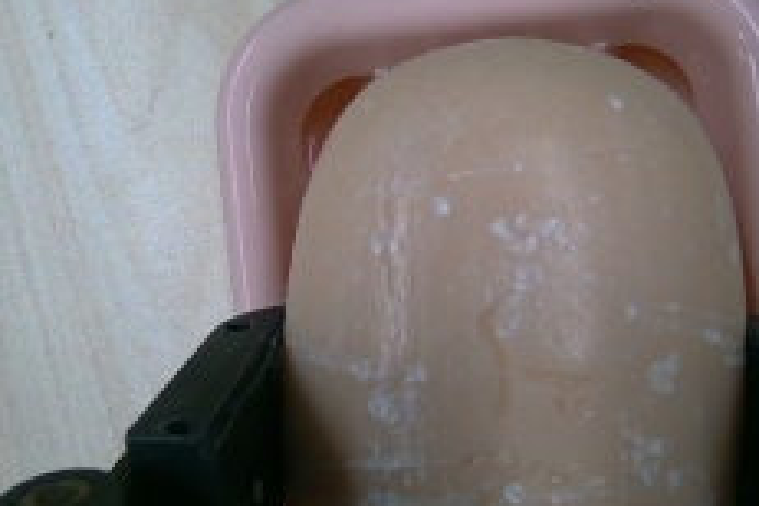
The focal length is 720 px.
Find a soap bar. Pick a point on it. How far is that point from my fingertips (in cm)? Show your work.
Where the fingertips would meet: at (489, 343), depth ≈ 11.2 cm
Soap bar: at (514, 330), depth ≈ 6.9 cm
Forward = object depth - fingertip depth = 6.9 - 11.2 = -4.3 cm
Right of the fingertips ≈ -0.1 cm
Down from the fingertips ≈ -0.4 cm
Total distance = sqrt(forward^2 + right^2 + down^2) = sqrt((-4.3)^2 + (-0.1)^2 + (-0.4)^2) = 4.3 cm
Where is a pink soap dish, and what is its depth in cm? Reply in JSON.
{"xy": [648, 4], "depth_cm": 10.5}
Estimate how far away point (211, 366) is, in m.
0.08
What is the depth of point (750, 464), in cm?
8.2
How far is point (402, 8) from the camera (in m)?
0.10
